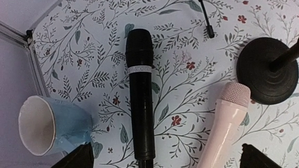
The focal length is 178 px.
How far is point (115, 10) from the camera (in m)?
0.34
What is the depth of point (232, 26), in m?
0.29
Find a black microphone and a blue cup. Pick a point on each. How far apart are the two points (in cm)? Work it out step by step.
Black microphone: at (141, 106), depth ≈ 25.1 cm
Blue cup: at (49, 126), depth ≈ 23.5 cm
Offset across the image ≈ 15.7 cm
Depth offset = 25.1 - 23.5 = 1.6 cm
Distance = sqrt(offset across the image^2 + depth offset^2) = sqrt(15.7^2 + 1.6^2) = 15.8 cm
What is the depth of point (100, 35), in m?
0.33
